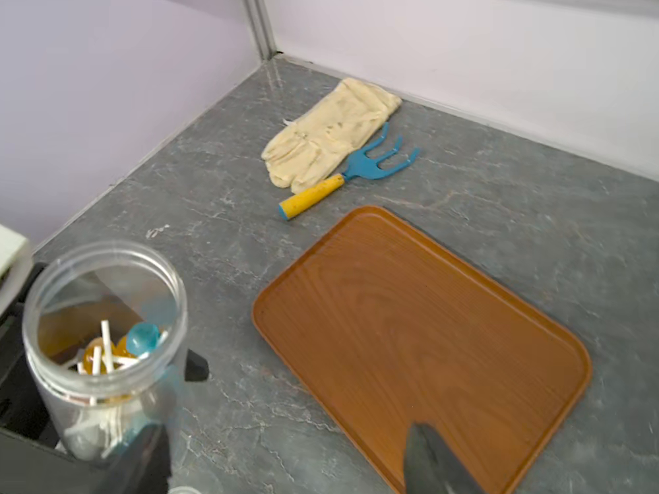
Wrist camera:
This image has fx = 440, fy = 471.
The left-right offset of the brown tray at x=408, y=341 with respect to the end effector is 0.132 metres to the right.
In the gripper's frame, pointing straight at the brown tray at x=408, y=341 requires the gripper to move down.
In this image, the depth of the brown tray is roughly 0.475 metres.
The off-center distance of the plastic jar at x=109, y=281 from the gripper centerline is 0.068 metres to the left.
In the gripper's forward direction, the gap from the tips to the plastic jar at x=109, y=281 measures 0.078 metres.
